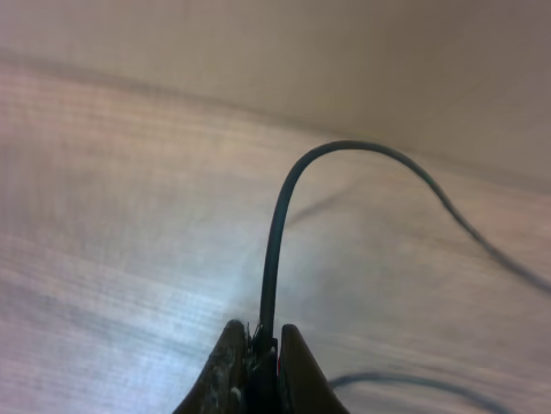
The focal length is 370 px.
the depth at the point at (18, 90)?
~27.4 cm
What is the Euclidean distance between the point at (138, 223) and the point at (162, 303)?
~5.6 cm
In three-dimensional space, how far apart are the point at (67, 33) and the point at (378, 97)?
~21.9 cm
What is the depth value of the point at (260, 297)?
~24.1 cm
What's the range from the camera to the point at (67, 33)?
~25.3 cm
